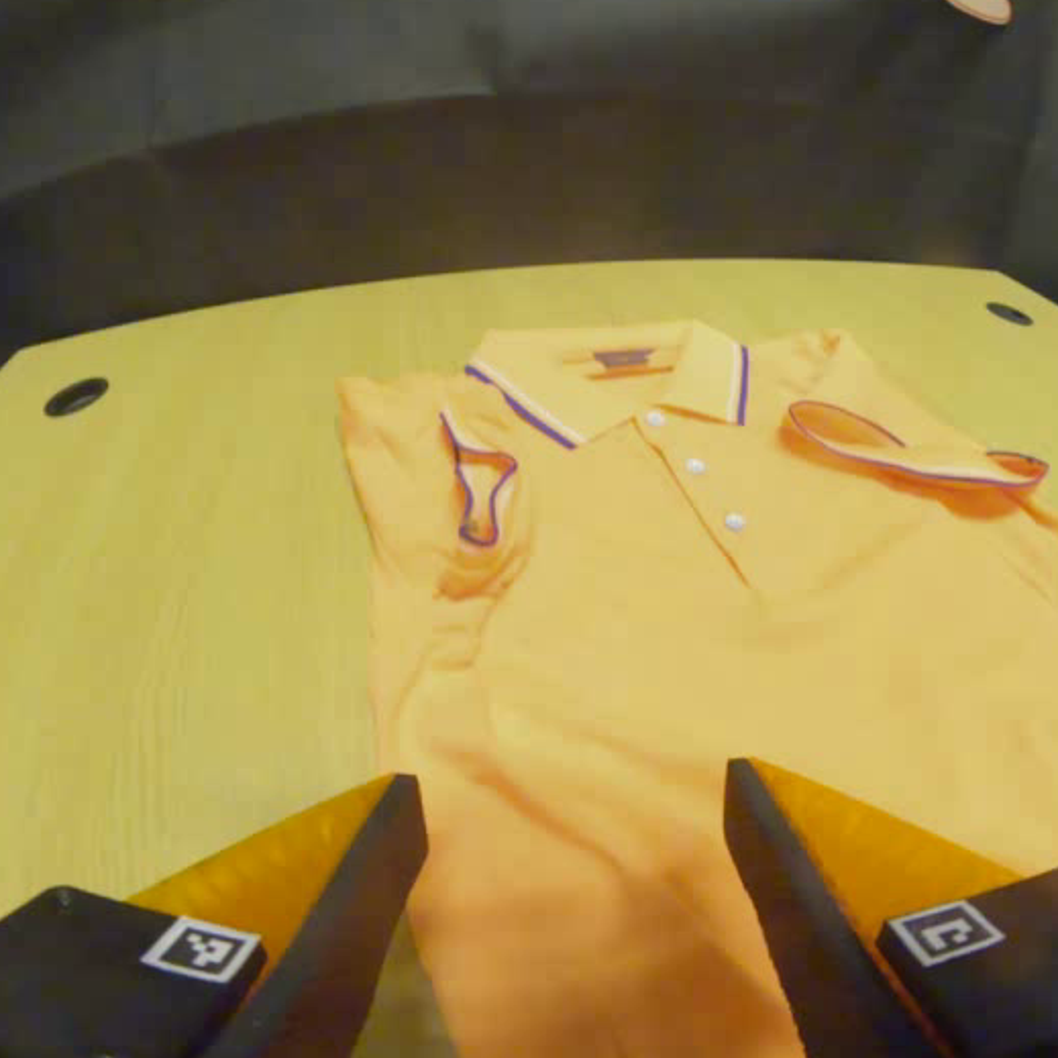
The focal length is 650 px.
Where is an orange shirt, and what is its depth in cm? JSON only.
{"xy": [712, 563], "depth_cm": 25.9}
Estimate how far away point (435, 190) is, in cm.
53.4
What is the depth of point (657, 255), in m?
0.599
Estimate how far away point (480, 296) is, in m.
0.499
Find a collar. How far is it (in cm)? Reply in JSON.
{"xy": [575, 376], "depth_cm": 36.9}
